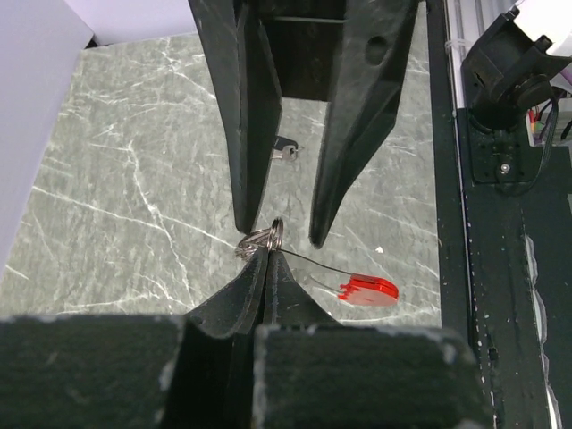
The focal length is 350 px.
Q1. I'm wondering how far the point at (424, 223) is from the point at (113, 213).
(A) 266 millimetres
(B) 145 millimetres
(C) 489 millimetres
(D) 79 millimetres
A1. (C)

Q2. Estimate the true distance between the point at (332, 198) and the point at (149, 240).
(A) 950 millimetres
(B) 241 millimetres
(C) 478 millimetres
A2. (C)

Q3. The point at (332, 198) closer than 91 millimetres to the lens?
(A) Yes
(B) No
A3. (B)

